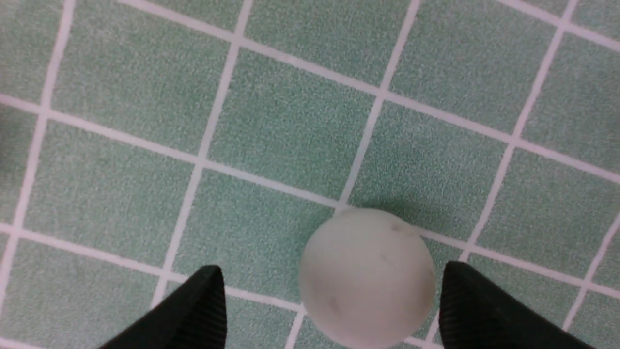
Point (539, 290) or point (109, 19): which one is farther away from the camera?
point (539, 290)
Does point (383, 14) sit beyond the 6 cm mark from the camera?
yes
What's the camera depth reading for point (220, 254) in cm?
14.8 cm
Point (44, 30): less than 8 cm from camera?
no
